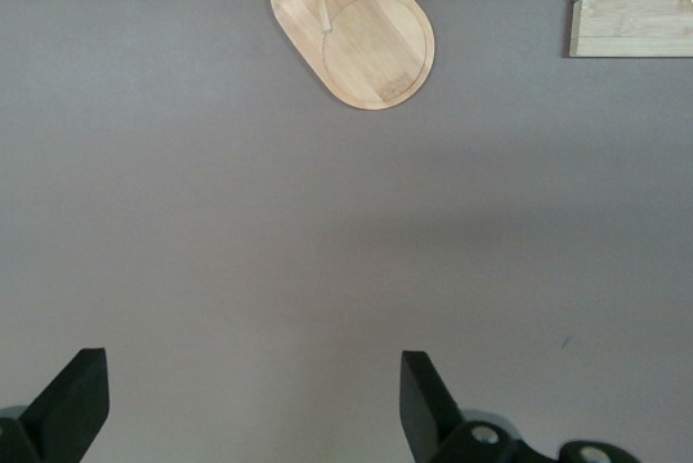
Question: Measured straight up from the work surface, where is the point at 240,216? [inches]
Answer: 0.0 in.

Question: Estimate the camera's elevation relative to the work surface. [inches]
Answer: 24.0 in.

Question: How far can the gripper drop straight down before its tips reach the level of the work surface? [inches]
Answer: 18.1 in.

